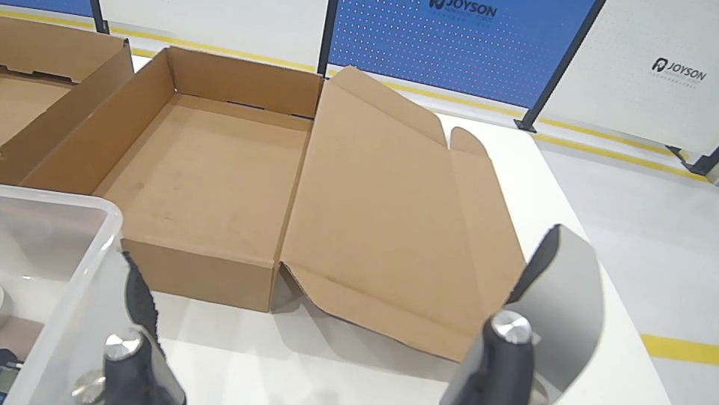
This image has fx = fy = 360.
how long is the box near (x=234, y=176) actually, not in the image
It's 48.3 centimetres long.
